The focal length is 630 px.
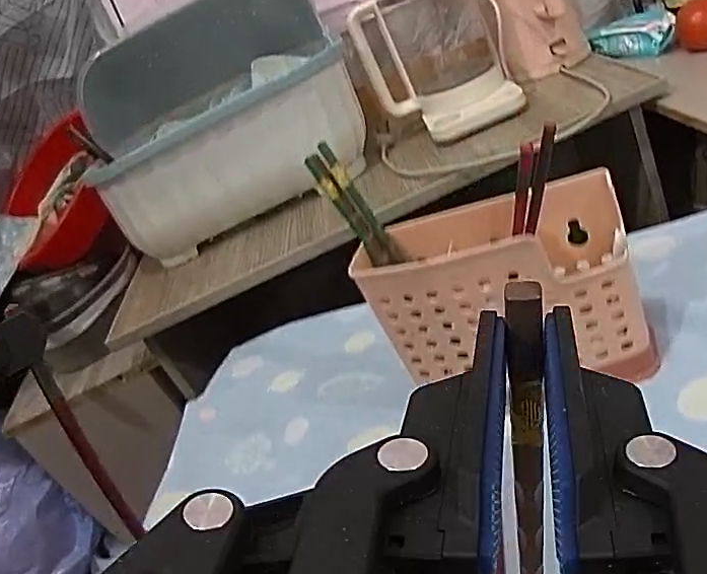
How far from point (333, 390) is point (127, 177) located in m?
0.42

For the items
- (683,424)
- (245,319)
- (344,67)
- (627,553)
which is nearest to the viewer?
(627,553)

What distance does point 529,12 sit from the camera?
2.676ft

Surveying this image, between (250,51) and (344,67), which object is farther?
(250,51)

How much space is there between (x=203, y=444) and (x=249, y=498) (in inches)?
4.35

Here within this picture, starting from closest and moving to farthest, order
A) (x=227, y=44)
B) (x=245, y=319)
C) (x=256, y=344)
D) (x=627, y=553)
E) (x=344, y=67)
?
(x=627, y=553) < (x=256, y=344) < (x=344, y=67) < (x=245, y=319) < (x=227, y=44)

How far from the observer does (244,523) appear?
7.5cm

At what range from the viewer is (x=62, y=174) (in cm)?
94.8

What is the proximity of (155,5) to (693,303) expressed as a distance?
0.92 m

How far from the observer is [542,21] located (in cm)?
82.1

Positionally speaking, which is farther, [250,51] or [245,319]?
[250,51]

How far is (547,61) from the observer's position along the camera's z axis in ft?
2.79

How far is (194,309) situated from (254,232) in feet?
0.49

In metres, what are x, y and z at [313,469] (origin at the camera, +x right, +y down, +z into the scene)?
(-0.038, 0.150, 0.507)

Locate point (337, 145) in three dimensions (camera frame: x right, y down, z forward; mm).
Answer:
(-24, -183, 817)

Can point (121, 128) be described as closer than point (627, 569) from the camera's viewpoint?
No

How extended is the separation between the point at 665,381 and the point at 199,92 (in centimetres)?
84.9

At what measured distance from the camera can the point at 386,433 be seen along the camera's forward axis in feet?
1.65

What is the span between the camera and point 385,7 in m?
0.79

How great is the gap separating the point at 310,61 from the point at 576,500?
0.75 metres

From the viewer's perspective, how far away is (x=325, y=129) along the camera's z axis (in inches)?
31.51

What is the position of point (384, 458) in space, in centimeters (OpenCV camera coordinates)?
(0.3, 2.3, 8.2)

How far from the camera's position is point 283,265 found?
2.468 feet
